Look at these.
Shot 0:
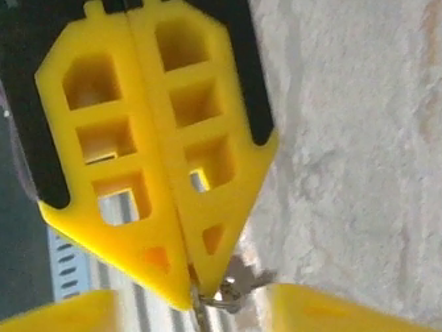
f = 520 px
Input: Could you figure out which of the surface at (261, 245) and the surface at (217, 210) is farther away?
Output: the surface at (261, 245)
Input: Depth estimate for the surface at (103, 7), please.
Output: 0.097 meters
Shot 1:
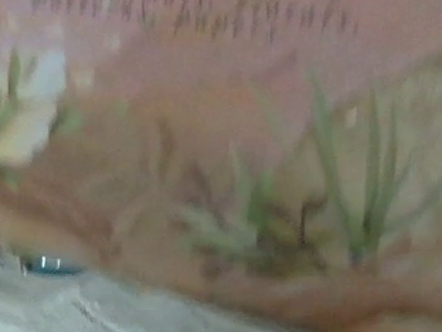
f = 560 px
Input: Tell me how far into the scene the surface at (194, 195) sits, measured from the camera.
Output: 0.096 meters
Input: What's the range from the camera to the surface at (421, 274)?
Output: 0.089 meters
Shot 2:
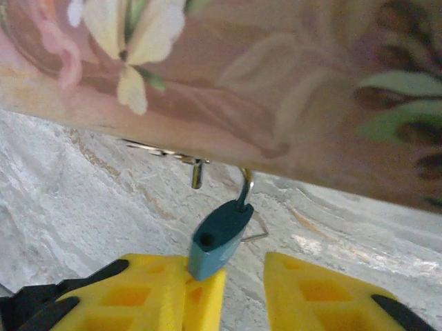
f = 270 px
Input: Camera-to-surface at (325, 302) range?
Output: 0.061 meters
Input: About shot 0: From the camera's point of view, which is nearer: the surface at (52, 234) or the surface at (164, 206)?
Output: the surface at (164, 206)
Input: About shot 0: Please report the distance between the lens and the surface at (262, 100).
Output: 0.108 meters
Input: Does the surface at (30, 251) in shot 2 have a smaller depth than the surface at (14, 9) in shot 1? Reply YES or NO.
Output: NO
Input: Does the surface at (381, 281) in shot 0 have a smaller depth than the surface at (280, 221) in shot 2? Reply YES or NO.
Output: NO
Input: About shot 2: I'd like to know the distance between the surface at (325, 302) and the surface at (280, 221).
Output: 0.073 meters
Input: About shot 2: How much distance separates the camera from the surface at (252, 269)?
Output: 0.148 meters
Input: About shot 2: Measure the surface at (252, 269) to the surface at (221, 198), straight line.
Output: 0.042 meters
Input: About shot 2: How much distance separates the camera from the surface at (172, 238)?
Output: 0.176 meters
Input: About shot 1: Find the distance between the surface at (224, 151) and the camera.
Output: 0.096 meters
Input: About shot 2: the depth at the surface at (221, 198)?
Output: 0.149 meters
